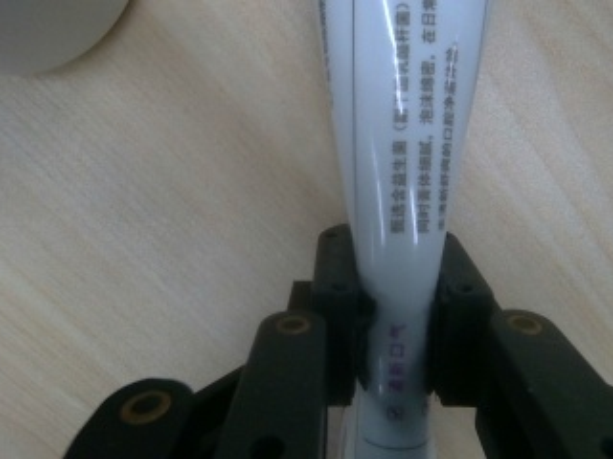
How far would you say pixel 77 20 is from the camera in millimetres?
92

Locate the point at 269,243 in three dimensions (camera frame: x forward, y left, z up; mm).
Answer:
(118, 10, -4)

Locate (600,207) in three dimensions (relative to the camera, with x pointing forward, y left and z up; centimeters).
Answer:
(10.6, -8.0, 0.6)

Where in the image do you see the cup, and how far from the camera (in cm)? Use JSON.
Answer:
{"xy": [23, 29], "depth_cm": 8.4}

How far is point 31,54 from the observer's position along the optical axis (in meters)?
0.09

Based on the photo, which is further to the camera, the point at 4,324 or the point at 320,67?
the point at 4,324

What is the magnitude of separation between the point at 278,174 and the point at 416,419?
6.8 centimetres

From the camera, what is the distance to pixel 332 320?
7.3 cm

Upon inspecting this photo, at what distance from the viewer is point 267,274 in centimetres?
12.1

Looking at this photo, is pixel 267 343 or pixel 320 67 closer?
pixel 267 343

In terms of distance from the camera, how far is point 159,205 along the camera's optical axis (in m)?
0.12

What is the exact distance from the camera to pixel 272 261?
11.9 centimetres

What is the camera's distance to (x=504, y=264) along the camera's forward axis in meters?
0.11

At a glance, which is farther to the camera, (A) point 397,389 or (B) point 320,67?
(B) point 320,67

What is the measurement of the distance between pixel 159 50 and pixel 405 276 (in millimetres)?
82

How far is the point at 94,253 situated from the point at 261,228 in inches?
1.92

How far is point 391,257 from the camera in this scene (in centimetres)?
7.1

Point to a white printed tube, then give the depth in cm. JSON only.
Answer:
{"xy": [399, 144], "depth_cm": 6.4}
